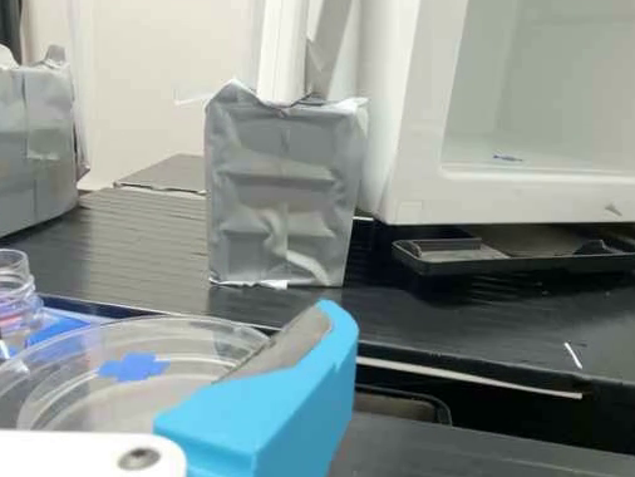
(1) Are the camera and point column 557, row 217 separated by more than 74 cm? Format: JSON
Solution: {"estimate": false}
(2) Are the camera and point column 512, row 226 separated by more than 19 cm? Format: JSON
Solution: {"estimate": true}
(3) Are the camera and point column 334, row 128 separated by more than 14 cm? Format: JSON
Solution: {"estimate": true}
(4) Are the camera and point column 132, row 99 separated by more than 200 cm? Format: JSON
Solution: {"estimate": false}
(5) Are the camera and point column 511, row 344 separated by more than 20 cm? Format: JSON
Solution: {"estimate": true}
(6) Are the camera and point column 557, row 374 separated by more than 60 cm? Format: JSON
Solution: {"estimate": false}
